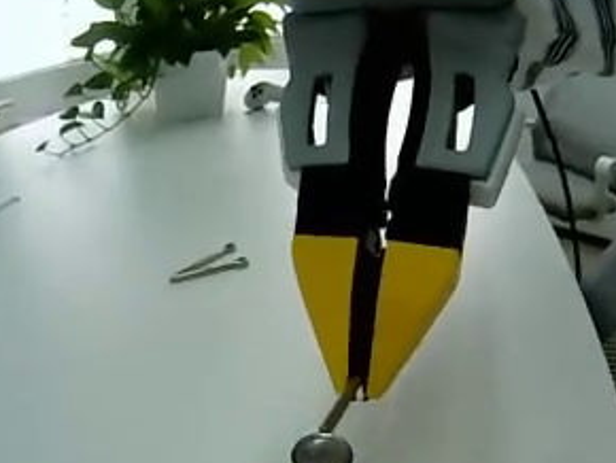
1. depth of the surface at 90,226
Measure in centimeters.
36.4cm.
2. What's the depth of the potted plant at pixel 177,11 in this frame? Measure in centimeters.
68.9cm.
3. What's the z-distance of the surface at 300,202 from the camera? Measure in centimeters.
13.7cm.
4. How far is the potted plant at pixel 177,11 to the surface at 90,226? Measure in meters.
0.499m.
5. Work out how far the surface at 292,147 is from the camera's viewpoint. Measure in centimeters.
14.3cm.
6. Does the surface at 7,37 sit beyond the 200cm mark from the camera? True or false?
True.
